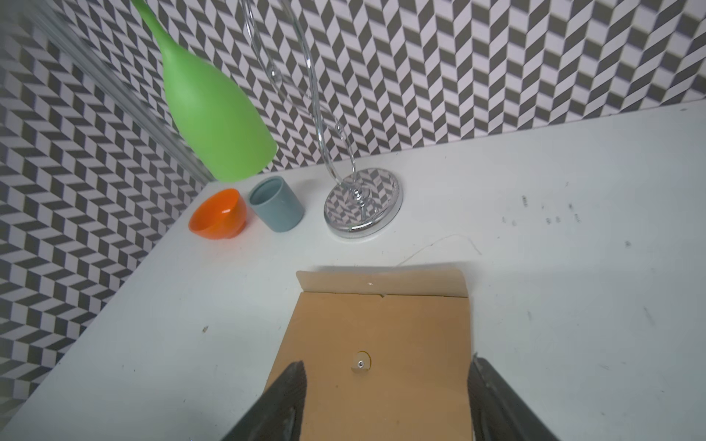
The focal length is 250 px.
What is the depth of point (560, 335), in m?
0.242
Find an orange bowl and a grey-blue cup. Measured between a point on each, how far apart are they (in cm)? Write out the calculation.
Orange bowl: pixel (229, 216), depth ≈ 47.2 cm
Grey-blue cup: pixel (273, 201), depth ≈ 42.5 cm
Gap across the image ≈ 10.5 cm
Depth gap = 47.2 - 42.5 = 4.7 cm
Total distance = √(gap across the image² + depth gap²) = √(10.5² + 4.7²) = 11.5 cm
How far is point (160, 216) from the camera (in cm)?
66.3
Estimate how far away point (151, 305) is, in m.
0.462
